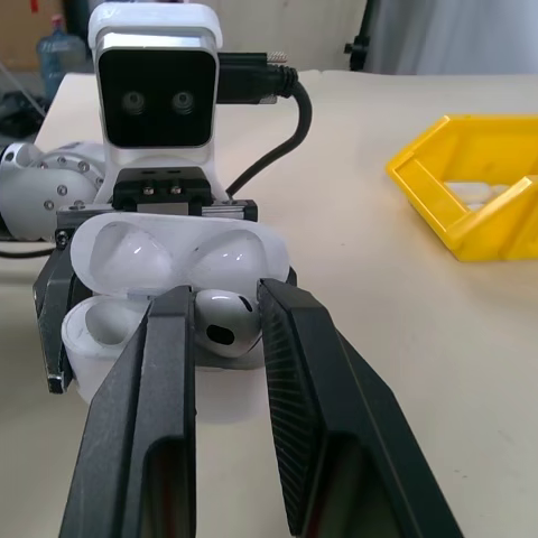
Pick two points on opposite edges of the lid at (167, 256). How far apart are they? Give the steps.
True span ~ 5.2 cm
Edges: (71, 256), (287, 256)
Apparent span = 287 - 71 = 216 px
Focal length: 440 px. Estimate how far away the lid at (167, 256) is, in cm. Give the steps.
Distance from the camera = focal length * true span / apparent span = 440 * 5.2 / 216 = 10.6 cm
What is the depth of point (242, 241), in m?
0.109
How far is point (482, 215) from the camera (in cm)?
29.3
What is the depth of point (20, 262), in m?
0.315
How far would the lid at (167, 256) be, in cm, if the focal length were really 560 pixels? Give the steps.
Distance from the camera = focal length * true span / apparent span = 560 * 5.2 / 216 = 13.5 cm
